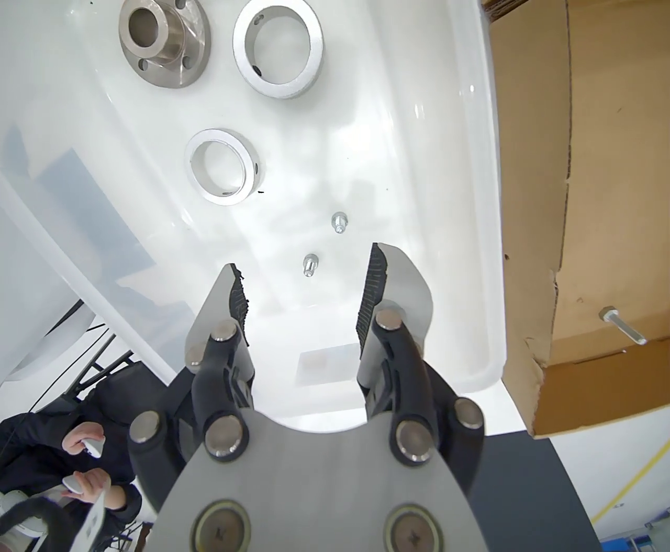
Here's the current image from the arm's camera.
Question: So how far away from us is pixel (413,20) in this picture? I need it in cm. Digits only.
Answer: 12.7

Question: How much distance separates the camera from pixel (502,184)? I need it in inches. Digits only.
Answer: 6.3

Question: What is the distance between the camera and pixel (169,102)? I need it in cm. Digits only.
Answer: 16.1

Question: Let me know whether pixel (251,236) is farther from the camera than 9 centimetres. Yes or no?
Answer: Yes.

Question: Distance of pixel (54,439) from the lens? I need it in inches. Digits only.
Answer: 25.8

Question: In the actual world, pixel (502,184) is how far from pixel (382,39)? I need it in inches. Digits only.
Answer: 4.6

